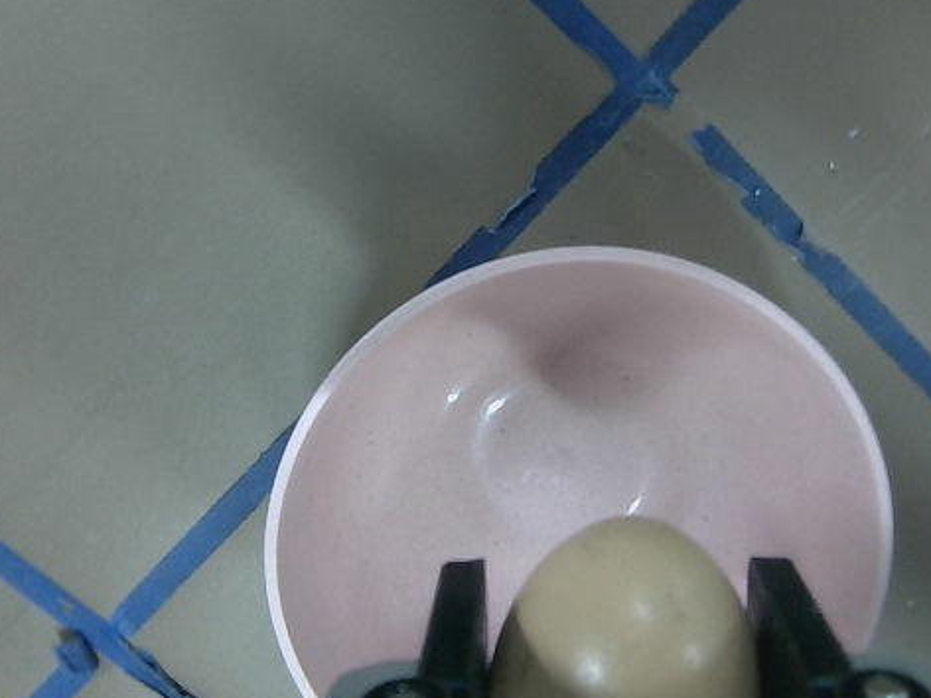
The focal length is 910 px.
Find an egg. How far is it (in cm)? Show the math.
Pixel: (624, 651)
Endpoints: (500, 637), (752, 637)
Size in the image = 752 - 500 = 252 px
Actual size ≈ 4.0 cm
Distance from the camera = focal length · actual size / size in the image = 910 · 4.0 / 252 = 14.4 cm
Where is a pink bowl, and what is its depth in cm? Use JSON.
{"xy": [553, 393], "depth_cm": 27.3}
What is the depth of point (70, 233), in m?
0.262
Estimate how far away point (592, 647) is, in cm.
13.4
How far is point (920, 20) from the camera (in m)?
0.270
